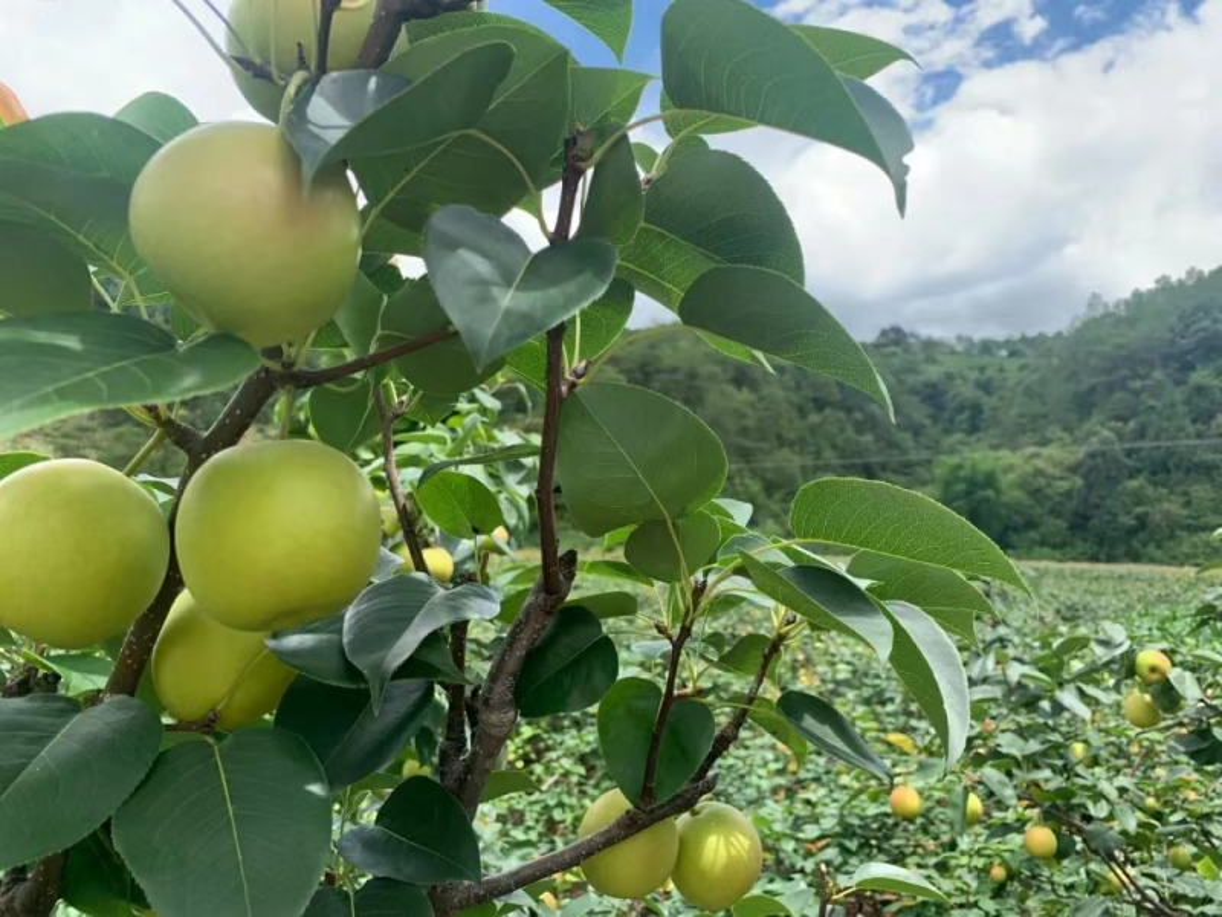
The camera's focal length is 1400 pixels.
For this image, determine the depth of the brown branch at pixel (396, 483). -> 26.2 inches.
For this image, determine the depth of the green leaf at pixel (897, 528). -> 22.3 inches.
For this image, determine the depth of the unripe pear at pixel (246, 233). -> 17.0 inches.
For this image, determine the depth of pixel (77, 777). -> 18.7 inches.
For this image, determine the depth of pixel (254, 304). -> 17.2 inches.
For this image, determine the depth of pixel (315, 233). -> 17.3 inches.
